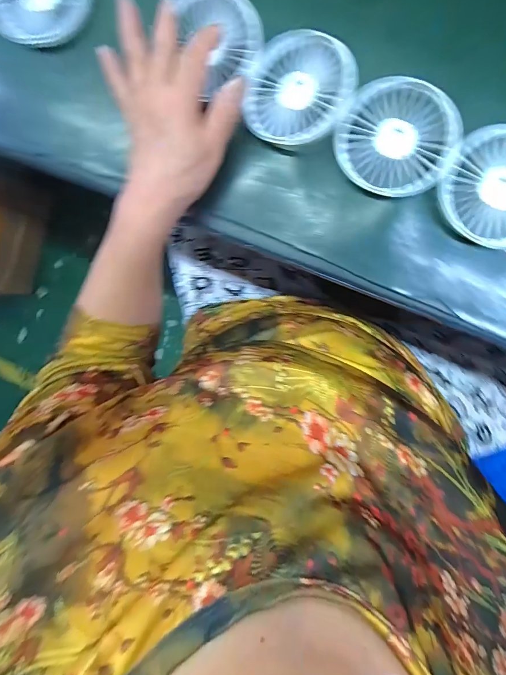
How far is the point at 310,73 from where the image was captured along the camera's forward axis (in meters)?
0.238

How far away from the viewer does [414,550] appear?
8.09 inches

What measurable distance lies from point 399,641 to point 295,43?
1.237 feet

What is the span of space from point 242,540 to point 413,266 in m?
0.234

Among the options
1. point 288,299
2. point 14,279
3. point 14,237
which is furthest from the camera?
point 14,279

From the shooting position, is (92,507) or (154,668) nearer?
(154,668)

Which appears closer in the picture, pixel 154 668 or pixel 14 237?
pixel 154 668

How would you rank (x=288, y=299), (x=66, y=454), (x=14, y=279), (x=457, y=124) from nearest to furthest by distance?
(x=66, y=454) → (x=457, y=124) → (x=288, y=299) → (x=14, y=279)

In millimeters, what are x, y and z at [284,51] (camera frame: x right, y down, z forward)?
(27, -238, 242)

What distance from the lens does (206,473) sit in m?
0.200

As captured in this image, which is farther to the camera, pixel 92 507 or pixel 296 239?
pixel 296 239

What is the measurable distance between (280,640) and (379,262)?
245 millimetres

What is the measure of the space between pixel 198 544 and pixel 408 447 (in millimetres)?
154

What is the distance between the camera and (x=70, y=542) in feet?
0.519

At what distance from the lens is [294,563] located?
6.83 inches

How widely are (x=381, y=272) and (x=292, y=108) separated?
0.512 ft

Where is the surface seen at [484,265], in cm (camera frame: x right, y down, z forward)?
(19.4, -6.2, 25.8)

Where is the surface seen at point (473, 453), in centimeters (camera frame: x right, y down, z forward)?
(29.0, 14.3, 44.3)

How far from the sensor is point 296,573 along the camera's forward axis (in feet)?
0.565

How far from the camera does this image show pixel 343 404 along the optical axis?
24.8cm

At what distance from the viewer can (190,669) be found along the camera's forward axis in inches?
5.59

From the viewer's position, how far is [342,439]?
24.2 cm

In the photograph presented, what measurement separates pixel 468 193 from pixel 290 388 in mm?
207
